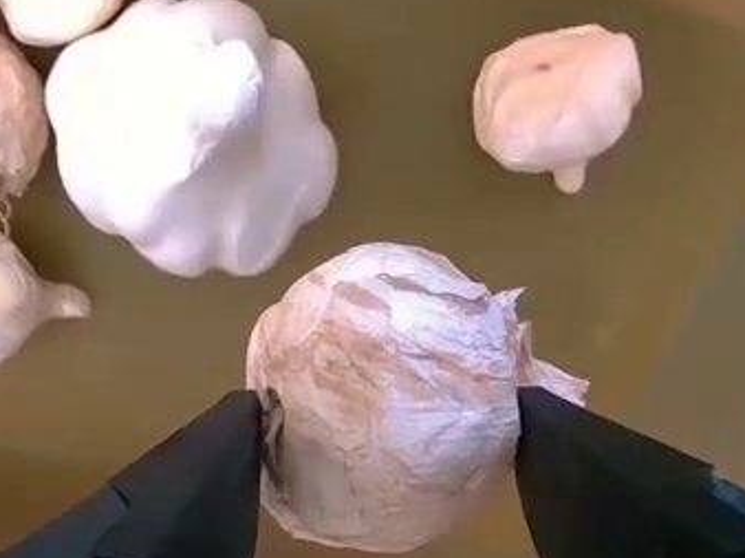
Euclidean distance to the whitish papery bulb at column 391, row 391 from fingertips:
1.5 centimeters
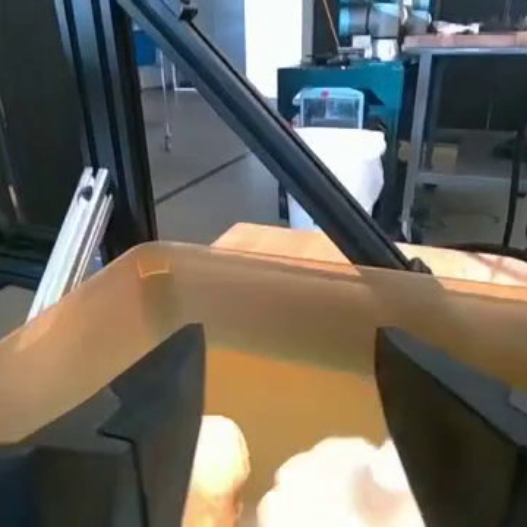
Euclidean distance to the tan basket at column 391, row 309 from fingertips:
15.9 centimeters
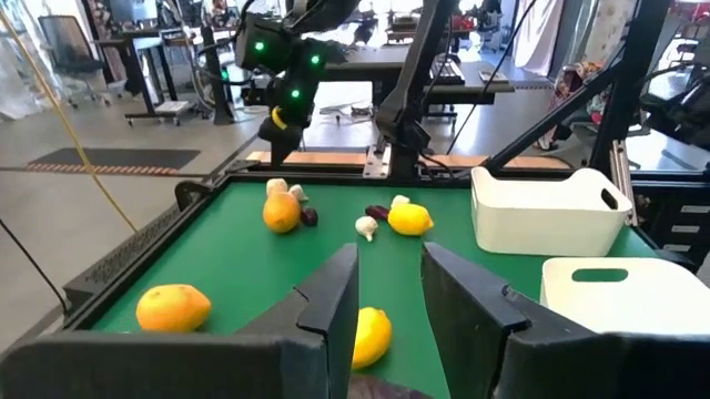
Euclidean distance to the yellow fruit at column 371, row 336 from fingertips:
26.7 centimeters
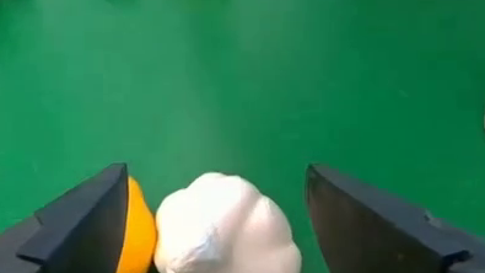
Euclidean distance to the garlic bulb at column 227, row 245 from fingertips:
4.4 centimeters
